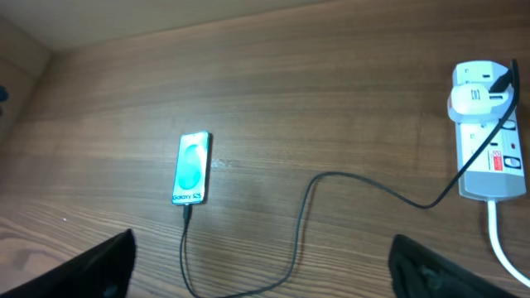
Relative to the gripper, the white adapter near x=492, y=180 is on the right.
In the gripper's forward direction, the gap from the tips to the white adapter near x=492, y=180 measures 21.9 cm.
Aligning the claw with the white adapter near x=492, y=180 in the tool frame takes 28.9 cm to the right and 10.6 cm down.
